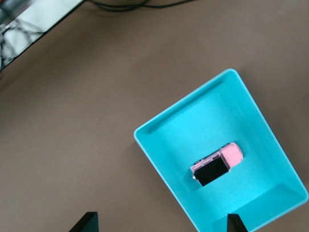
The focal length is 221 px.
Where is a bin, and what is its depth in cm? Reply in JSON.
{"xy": [269, 196], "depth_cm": 54.2}
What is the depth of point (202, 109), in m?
0.536
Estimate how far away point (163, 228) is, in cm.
58.1
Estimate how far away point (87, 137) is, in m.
0.550
